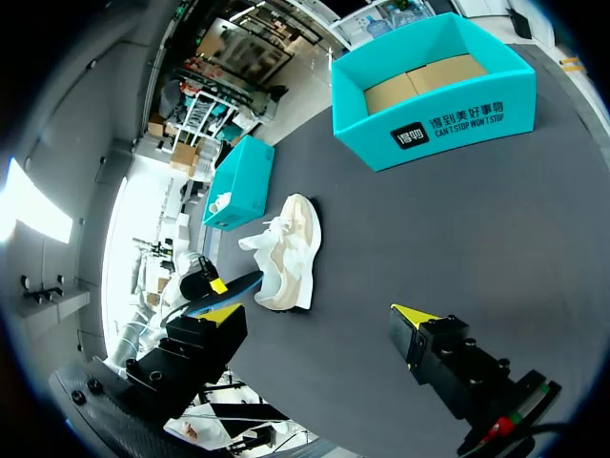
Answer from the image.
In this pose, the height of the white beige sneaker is 14 cm.
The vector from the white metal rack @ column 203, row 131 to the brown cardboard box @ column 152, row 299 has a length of 373 cm.
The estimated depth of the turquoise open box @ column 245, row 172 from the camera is 65 cm.
